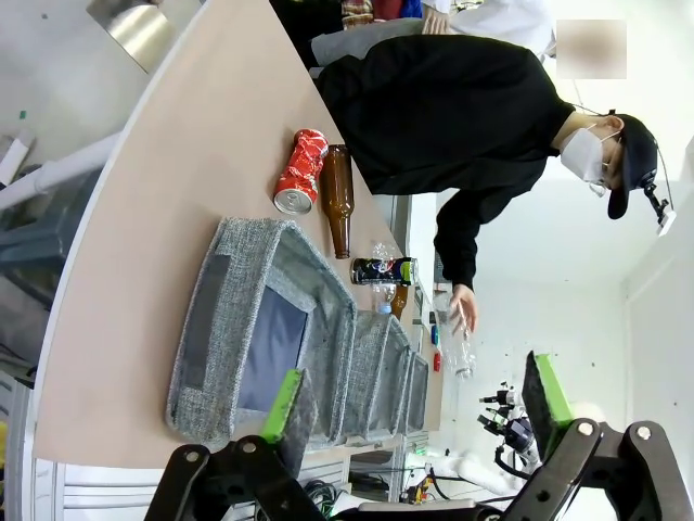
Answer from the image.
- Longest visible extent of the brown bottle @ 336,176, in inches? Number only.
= 7.6
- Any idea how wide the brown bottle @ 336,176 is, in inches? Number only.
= 2.0
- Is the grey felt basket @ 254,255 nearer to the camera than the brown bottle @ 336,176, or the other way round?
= grey felt basket
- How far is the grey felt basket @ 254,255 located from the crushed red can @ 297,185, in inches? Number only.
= 7.1
